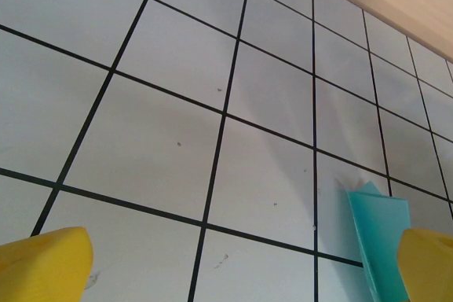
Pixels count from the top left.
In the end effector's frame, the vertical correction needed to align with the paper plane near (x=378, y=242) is 131mm down.
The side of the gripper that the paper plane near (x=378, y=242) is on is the right.
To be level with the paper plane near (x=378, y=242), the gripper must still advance 127mm.
